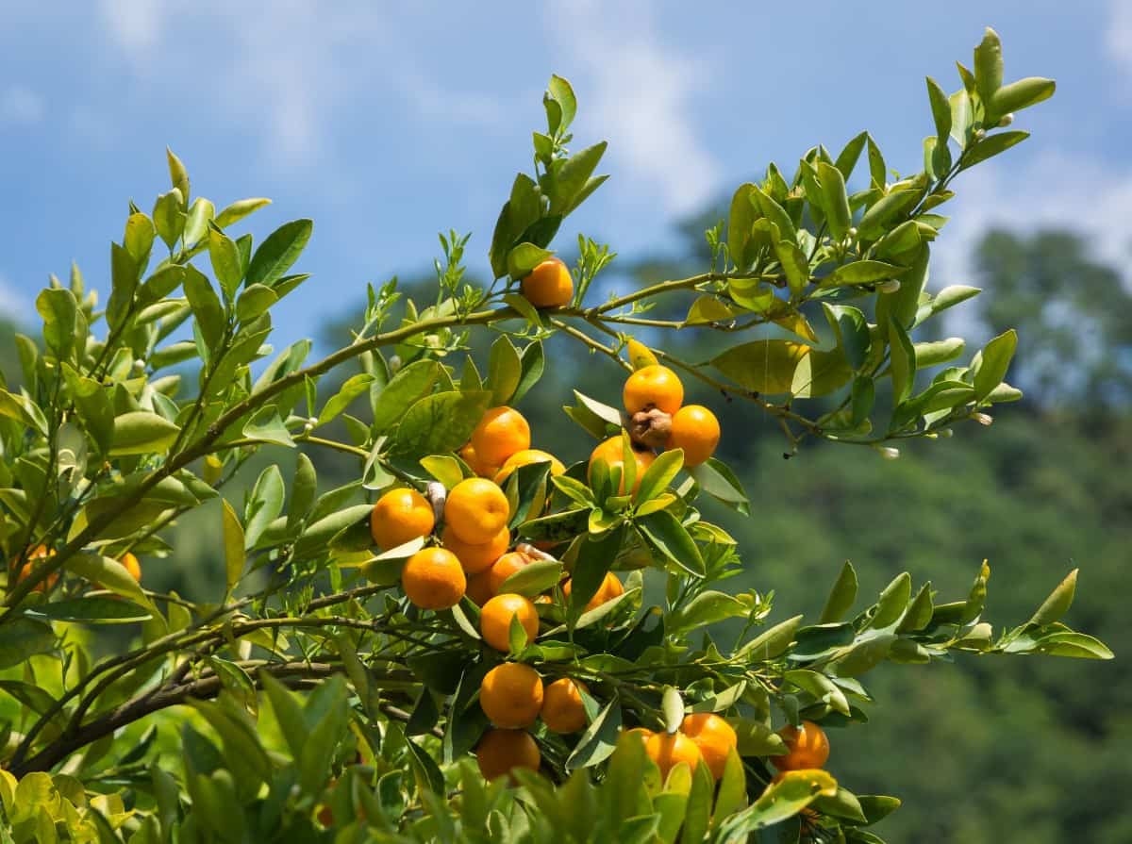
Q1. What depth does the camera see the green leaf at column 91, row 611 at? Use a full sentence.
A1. The z-distance from the camera to the green leaf at column 91, row 611 is 1.39 m.

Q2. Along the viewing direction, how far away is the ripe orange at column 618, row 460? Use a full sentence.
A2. The camera's distance to the ripe orange at column 618, row 460 comes out to 1.31 m.

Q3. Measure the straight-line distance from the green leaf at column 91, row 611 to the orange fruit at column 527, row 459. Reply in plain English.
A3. Straight-line distance, the green leaf at column 91, row 611 to the orange fruit at column 527, row 459: 0.33 m.

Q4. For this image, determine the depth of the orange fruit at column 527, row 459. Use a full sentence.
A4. The orange fruit at column 527, row 459 has a depth from the camera of 1.33 m.

